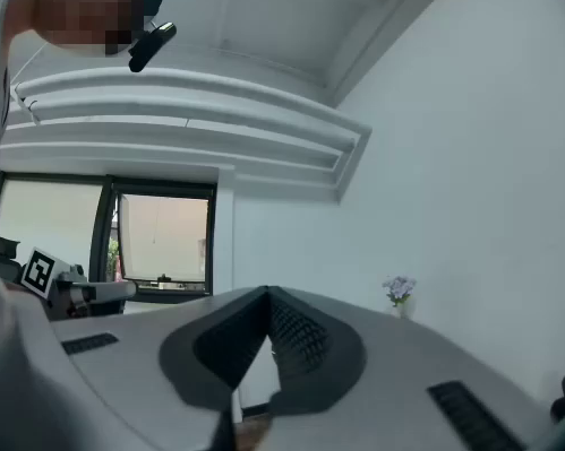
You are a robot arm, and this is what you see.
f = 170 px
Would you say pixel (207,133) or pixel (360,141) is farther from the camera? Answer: Pixel (360,141) sits farther back.
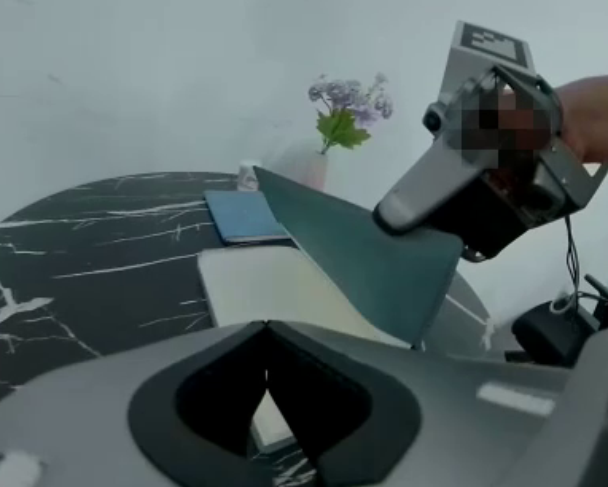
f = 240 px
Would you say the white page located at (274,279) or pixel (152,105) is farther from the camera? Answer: Pixel (152,105) sits farther back.
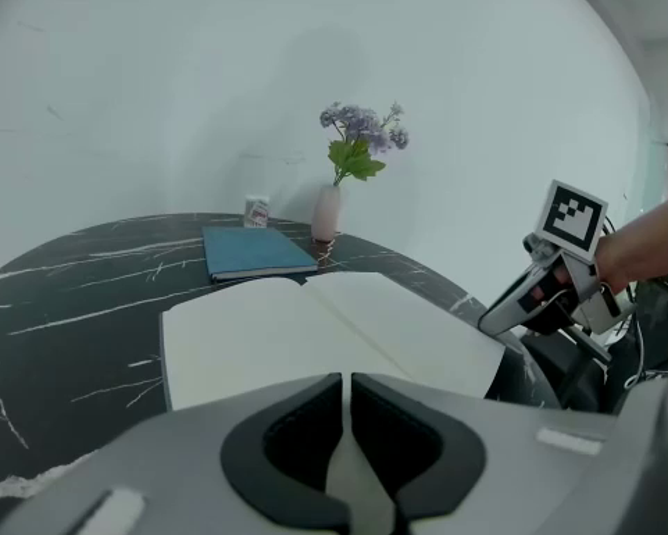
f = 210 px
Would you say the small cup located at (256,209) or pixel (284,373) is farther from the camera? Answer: The small cup located at (256,209) sits farther back.
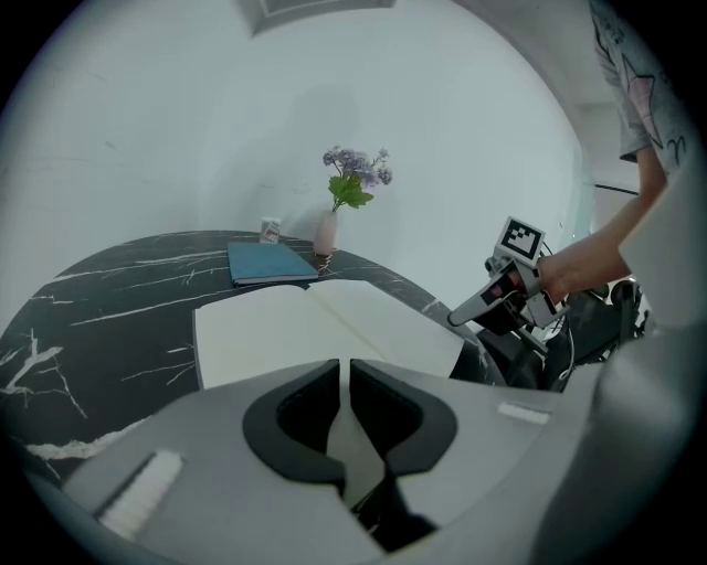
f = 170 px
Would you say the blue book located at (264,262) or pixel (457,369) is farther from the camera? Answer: The blue book located at (264,262) sits farther back.
